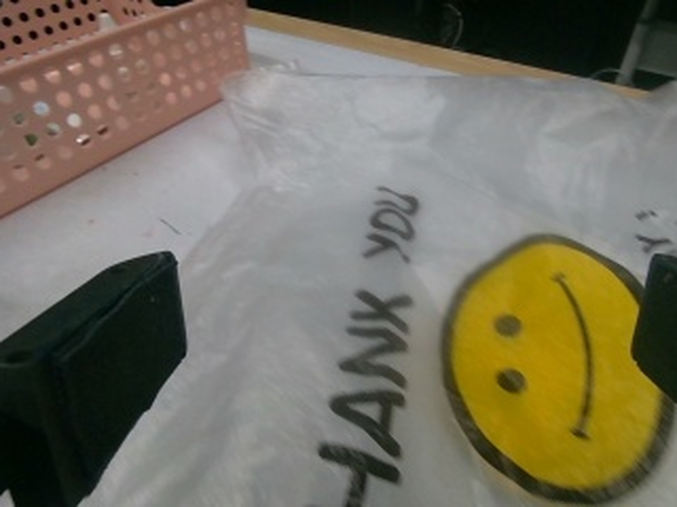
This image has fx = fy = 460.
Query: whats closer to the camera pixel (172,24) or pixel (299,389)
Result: pixel (299,389)
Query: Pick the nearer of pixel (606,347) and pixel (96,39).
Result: pixel (606,347)
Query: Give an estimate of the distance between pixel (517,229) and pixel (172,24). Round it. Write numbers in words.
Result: twenty-eight centimetres
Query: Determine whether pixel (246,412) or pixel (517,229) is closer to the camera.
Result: pixel (246,412)
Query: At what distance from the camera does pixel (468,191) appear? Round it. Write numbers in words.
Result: twenty-six centimetres
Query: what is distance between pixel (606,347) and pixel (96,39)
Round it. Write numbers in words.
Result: thirty-four centimetres
